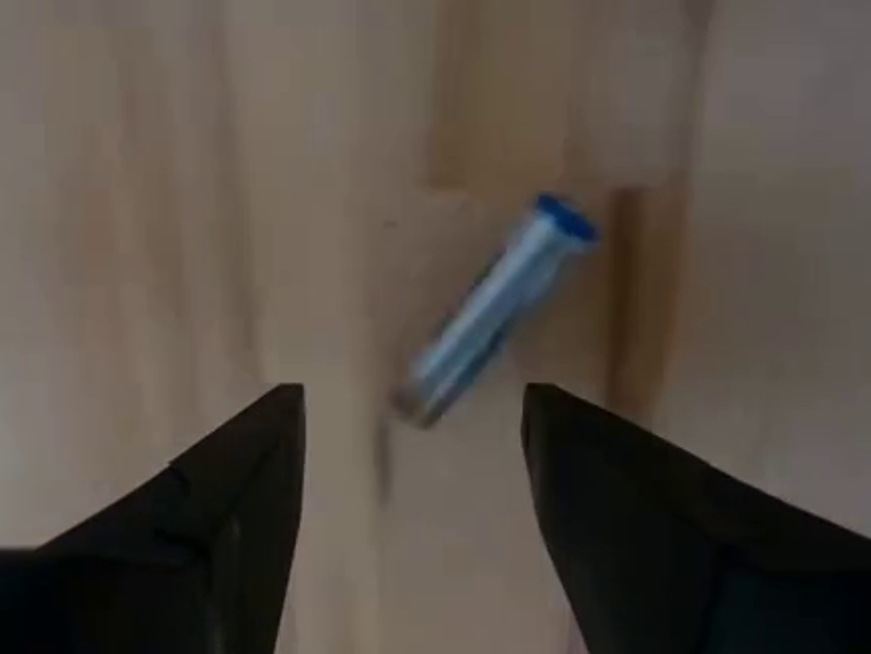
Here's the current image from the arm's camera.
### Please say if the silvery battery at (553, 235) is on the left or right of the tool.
right

